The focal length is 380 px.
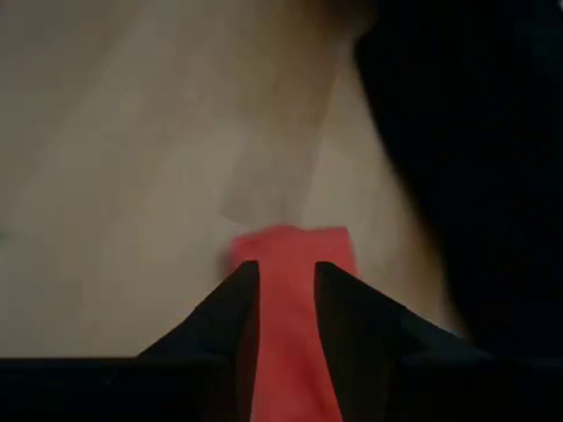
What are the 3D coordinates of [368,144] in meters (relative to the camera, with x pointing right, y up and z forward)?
(0.055, 0.042, 0.247)

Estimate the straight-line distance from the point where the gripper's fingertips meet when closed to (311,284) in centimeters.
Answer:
6.6

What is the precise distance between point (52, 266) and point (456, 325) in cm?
20.6

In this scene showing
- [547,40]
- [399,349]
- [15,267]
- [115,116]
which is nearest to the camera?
[399,349]

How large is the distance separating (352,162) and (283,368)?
0.429 feet

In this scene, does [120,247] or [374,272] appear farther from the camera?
[374,272]

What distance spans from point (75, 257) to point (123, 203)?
0.109 feet

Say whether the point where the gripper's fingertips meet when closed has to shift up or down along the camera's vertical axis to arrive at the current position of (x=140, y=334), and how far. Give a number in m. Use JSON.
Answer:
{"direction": "down", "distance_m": 0.033}

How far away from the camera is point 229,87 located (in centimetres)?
22.8

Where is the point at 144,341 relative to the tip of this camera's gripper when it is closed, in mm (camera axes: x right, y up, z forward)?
(-60, -35, 48)

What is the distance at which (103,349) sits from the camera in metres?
0.15

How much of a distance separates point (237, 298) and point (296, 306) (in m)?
0.09

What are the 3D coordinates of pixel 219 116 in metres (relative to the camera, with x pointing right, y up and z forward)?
(-0.036, 0.054, 0.217)

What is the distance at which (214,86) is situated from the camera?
22.5 cm

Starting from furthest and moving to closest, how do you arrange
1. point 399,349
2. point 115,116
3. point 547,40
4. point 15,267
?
point 547,40, point 115,116, point 15,267, point 399,349

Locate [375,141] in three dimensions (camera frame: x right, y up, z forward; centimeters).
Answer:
(6.1, 4.5, 25.0)

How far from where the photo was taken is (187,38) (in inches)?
9.16

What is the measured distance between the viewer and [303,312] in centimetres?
16.8

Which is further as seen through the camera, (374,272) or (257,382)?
(374,272)

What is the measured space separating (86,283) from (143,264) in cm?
2.5

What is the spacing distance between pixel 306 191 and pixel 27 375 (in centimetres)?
18.9

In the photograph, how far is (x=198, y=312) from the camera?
0.07m

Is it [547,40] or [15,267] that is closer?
[15,267]

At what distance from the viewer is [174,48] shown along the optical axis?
0.23m

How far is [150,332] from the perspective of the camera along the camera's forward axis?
0.16m

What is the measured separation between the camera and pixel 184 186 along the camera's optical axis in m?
0.19

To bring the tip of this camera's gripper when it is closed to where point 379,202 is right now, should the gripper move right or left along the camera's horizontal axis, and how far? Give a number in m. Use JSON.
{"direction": "right", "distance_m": 0.056}
